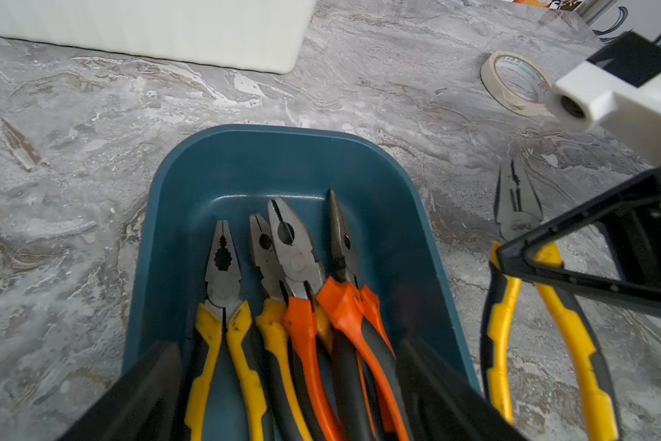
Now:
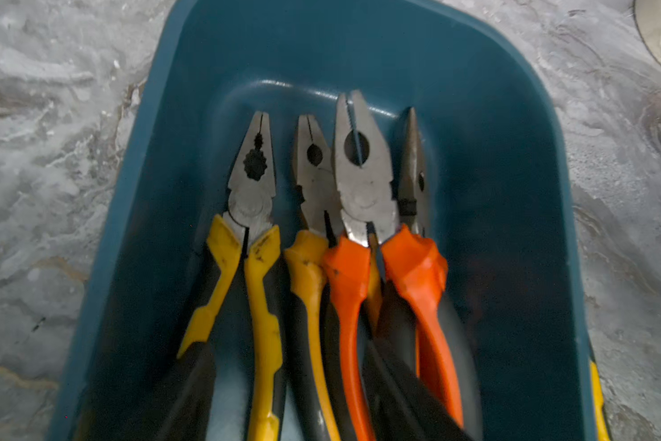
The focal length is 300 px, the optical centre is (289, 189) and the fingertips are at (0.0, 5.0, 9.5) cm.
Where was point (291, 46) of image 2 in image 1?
[236, 171]
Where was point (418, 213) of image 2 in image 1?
[347, 265]
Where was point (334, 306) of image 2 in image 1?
[296, 351]
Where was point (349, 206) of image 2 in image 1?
[289, 273]
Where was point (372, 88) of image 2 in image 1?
[302, 183]
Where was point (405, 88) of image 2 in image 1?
[324, 179]
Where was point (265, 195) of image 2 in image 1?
[234, 280]
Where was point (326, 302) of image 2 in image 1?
[291, 350]
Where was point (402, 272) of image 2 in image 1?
[331, 310]
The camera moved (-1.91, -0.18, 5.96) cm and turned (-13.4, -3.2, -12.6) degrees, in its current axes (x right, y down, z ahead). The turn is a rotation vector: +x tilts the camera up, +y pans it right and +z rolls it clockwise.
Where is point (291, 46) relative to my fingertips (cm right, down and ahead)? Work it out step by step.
Match in image 1: (236, 171)
Lens distortion: small, but non-square pixels can throw off triangulation
Estimated depth: about 15.0 cm
Right of the camera: about 0.1 cm
Down from the camera: about -6.7 cm
From the fingertips = (right, down, depth) - fingertips = (0.1, -6.7, 15.0) - (0.0, 5.0, 9.5) = (0.1, -11.7, 5.5) cm
Is that point where the fingertips would close? no
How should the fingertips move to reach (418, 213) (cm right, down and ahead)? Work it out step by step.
Match in image 1: (347, 265)
Lens distortion: small
Corrected for the turn = (347, 265) rotated by (13.4, 3.2, 12.6) degrees = (352, 206)
Parallax in x = 352 - 418 = -66 px
Pixels from centre = 352 - 289 = 63 px
Depth = (focal length * move right - pixels from centre * move ahead) / parallax = (300 * (-1.91) - 63 * 5.96) / (-66) = (-573 - 375.48) / (-66) = -948.48 / (-66) = 14.4 cm
Right of the camera = (x - centre x) * depth / focal length = (418 - 289) * 14.4 / 300 = 6.2 cm
Down from the camera = (y - centre y) * depth / focal length = (213 - 189) * 14.4 / 300 = 1.2 cm
From the fingertips = (right, down, depth) - fingertips = (6.2, 1.2, 14.4) - (0.0, 5.0, 9.5) = (6.2, -3.8, 4.9) cm
Is that point where the fingertips would close? no
